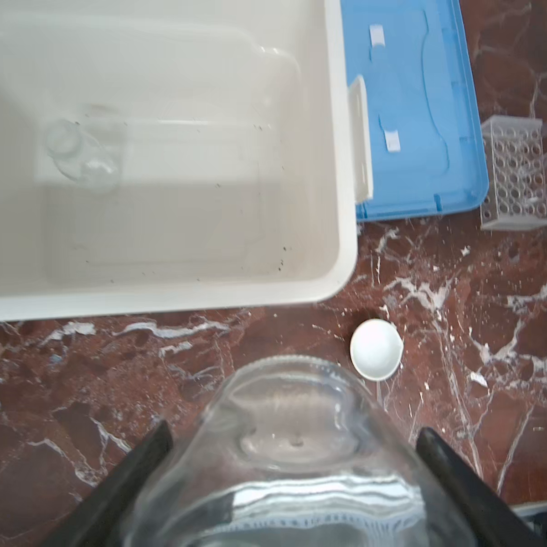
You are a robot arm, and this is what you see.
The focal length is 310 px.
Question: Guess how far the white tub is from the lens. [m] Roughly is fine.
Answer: 0.32 metres

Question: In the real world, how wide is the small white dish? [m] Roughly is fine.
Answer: 0.07 metres

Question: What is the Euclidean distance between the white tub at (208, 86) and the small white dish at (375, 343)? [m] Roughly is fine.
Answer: 0.33 metres

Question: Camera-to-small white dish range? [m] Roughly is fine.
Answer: 0.37 metres

